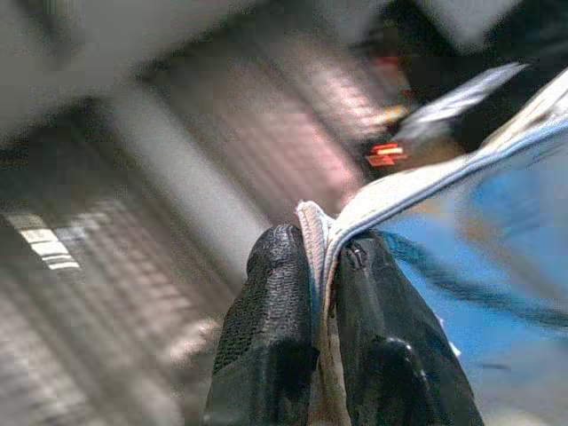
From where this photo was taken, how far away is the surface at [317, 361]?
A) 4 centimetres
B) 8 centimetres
B)

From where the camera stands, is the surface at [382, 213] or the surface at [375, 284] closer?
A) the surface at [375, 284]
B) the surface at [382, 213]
A)

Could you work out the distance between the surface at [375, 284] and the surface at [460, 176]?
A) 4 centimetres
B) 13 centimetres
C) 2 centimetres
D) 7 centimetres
A)

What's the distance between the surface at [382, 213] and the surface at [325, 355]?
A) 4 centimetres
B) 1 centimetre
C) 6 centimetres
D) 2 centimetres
A)

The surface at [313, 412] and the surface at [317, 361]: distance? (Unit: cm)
1 centimetre.

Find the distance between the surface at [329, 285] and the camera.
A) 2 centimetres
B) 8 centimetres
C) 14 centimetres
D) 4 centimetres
B)

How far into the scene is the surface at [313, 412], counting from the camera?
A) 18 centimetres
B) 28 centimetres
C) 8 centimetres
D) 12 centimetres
C)

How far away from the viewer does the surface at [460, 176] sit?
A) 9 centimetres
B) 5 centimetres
A)

